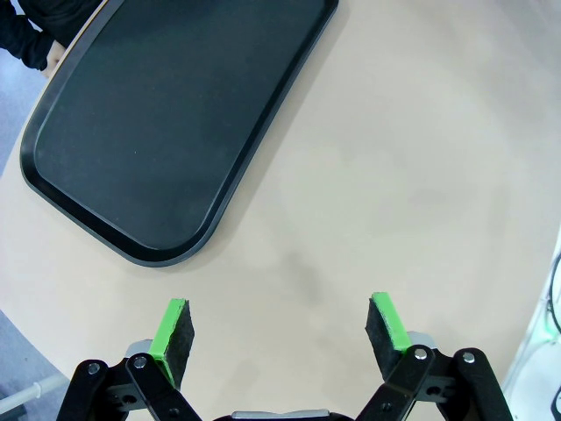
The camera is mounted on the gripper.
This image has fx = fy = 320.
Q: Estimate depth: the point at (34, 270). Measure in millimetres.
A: 267
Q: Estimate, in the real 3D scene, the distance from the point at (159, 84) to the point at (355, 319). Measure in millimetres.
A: 276
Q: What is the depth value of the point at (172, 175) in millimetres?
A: 261
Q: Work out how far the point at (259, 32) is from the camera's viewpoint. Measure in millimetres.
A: 272
